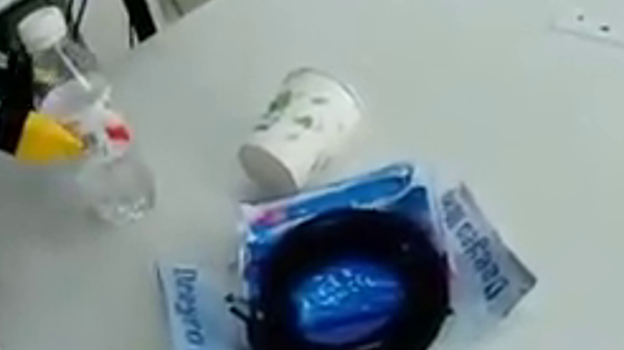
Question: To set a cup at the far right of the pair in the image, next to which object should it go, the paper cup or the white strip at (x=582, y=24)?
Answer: the white strip

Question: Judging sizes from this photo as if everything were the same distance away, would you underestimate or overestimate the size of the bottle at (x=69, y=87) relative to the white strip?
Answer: overestimate

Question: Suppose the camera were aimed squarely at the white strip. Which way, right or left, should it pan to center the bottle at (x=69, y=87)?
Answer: left

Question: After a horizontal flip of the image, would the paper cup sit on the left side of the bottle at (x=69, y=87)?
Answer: yes

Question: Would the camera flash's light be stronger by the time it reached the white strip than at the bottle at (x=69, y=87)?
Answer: no

